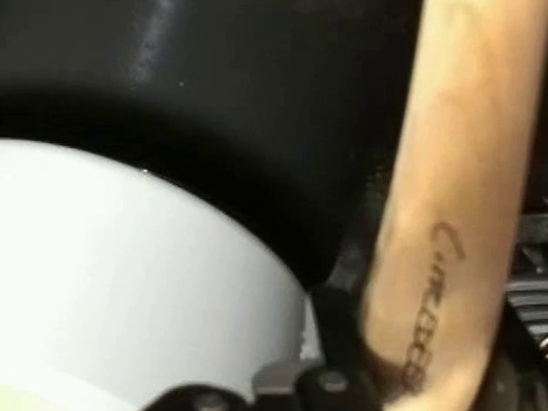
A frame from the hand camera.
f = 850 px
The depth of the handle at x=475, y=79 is 13 centimeters.
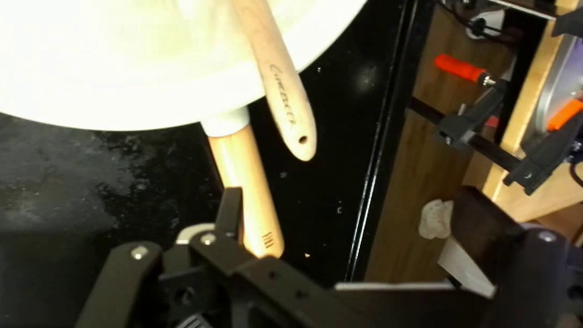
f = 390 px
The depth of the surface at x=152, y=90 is 22 centimeters.
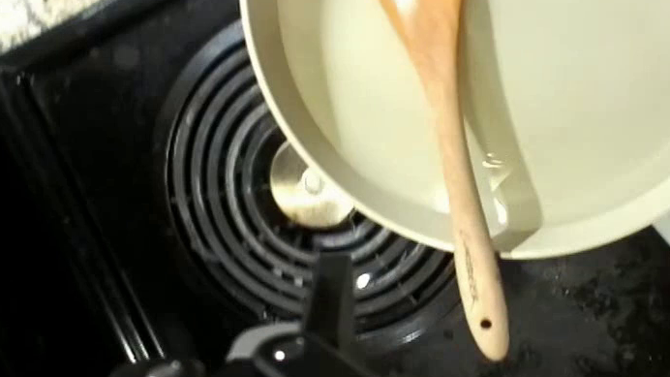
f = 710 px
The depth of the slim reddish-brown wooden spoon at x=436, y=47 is 40 centimeters.
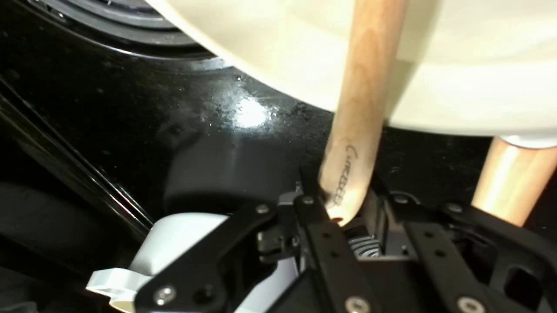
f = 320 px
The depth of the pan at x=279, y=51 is 12 centimeters.
